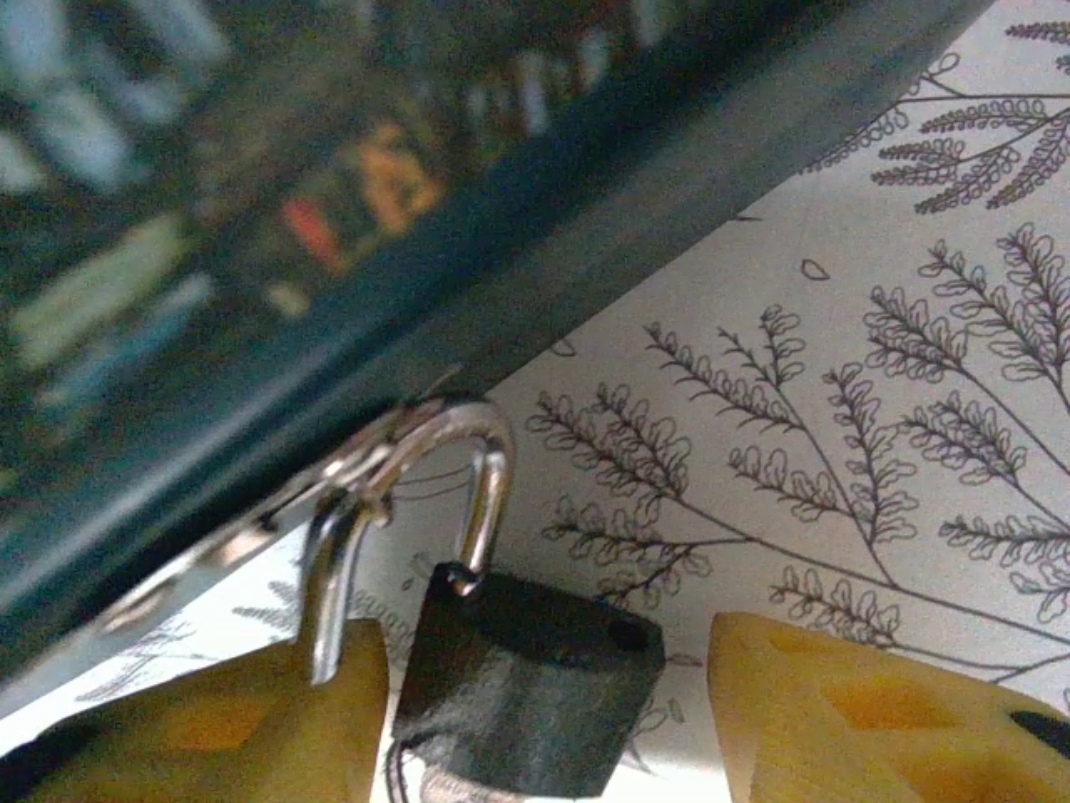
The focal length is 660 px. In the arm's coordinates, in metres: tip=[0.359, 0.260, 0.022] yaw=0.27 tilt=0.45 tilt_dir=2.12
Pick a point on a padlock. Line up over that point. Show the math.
Padlock: at (522, 700)
Spot straight below the gripper: (548, 649)
Gap right in the picture ≈ -0.001 m
Gap up in the picture ≈ -0.002 m
Picture right, in the arm's axes = (cos(yaw), sin(yaw)) = (cos(0.27), sin(0.27)) = (0.964, 0.267)
Picture up, in the arm's axes = (-sin(yaw), cos(yaw)) = (-0.267, 0.964)
Move = gap right × picture right + gap up × picture up = -0.001 × (0.964, 0.267) + (-0.002) × (-0.267, 0.964) = (0.000, -0.002) m
Goal = tip + move = (0.359, 0.260) + (0.000, -0.002) = (0.359, 0.258) m
Distance to move = √(0.000² + (-0.002)²) = 0.002 m
Lined up before the move (within 0.02 m)? 0.002 < 0.02, so yes
